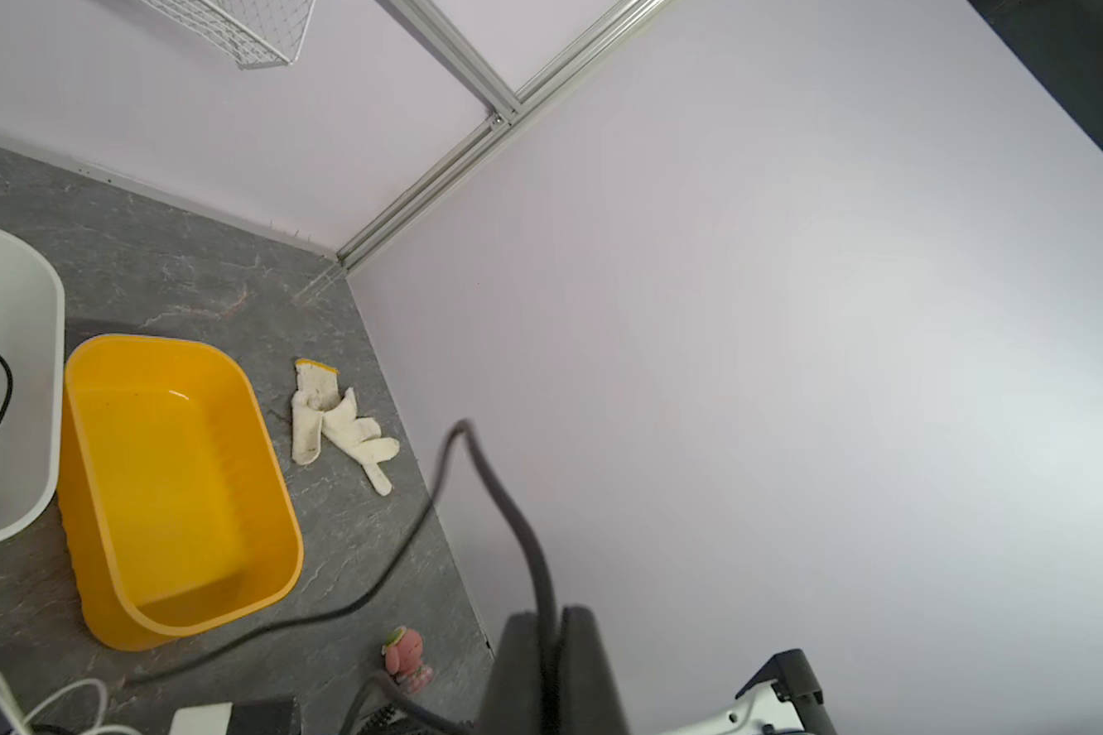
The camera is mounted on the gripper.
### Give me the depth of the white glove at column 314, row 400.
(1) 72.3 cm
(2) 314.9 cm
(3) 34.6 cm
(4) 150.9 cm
(1) 72.3 cm

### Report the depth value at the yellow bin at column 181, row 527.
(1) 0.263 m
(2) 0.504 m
(2) 0.504 m

